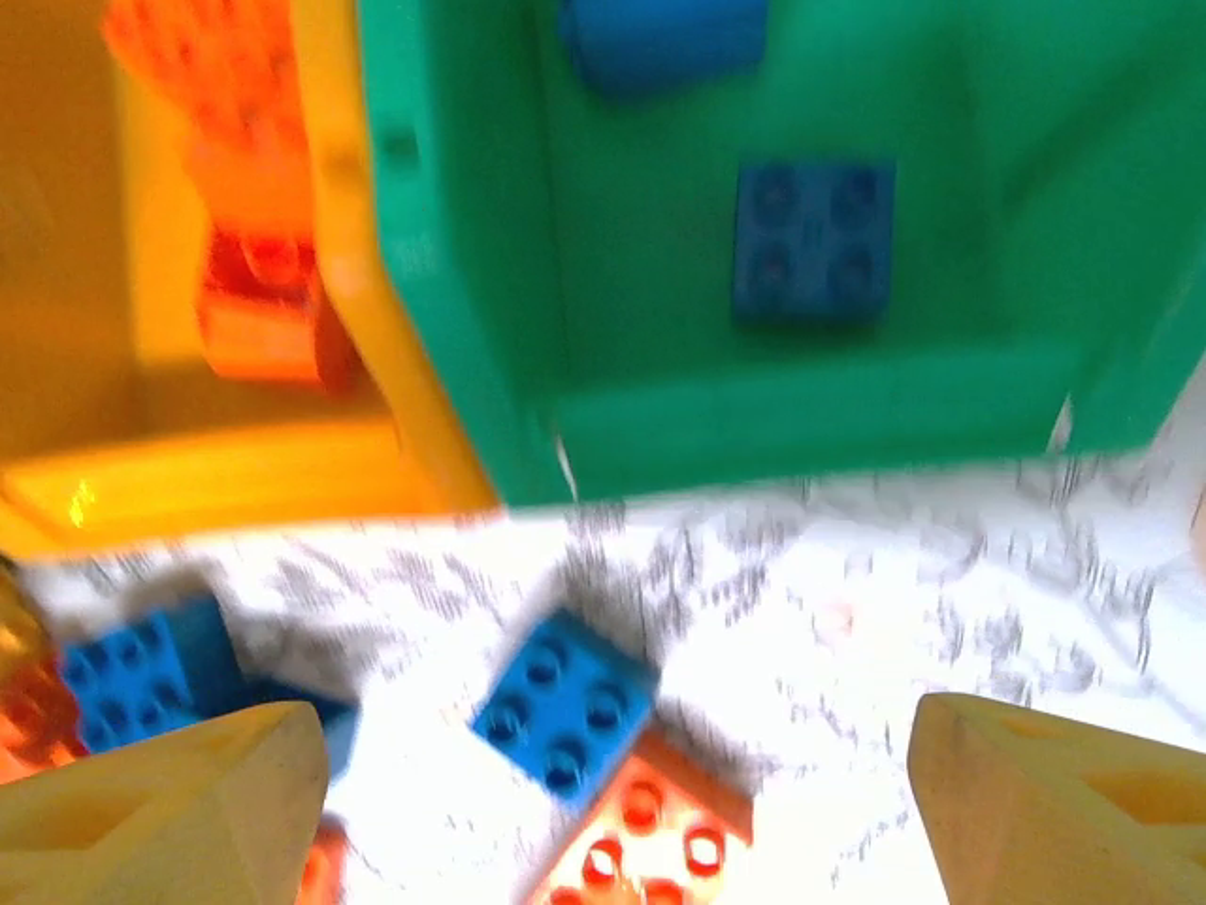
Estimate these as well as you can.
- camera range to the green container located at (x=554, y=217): 176 mm
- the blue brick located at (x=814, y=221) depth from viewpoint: 149 mm
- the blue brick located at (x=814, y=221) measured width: 31 mm
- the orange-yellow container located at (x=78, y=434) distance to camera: 179 mm
